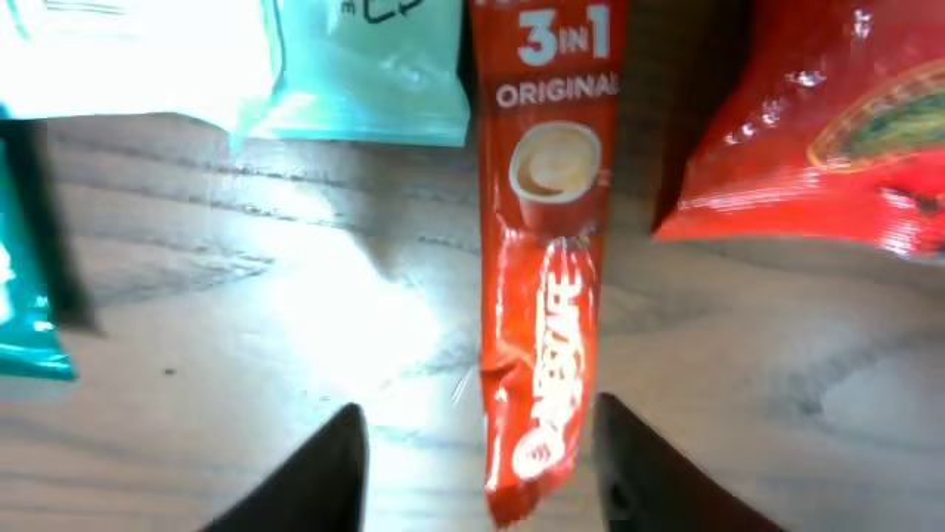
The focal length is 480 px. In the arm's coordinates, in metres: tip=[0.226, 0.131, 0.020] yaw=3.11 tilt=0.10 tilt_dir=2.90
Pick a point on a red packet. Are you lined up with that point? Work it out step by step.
Red packet: at (550, 42)
Spot straight below the gripper: (455, 336)
Error right in the image ≈ 0.015 m
Error up in the image ≈ 0.072 m
Image right, in the arm's axes = (cos(yaw), sin(yaw)) = (cos(3.11), sin(3.11)) = (-1.000, 0.032)
Image up, in the arm's axes = (-sin(yaw), cos(yaw)) = (-0.032, -1.000)
Move = error right * image right + error up * image up = 0.015 * (-1.000, 0.032) + 0.072 * (-0.032, -1.000) = (-0.017, -0.072) m
Goal = tip + move = (0.226, 0.131) + (-0.017, -0.072) = (0.209, 0.059) m
Distance to move = sqrt((-0.017)^2 + (-0.072)^2) = 0.074 m
Lined up (within 0.02 m)? 0.074 >= 0.02, so no
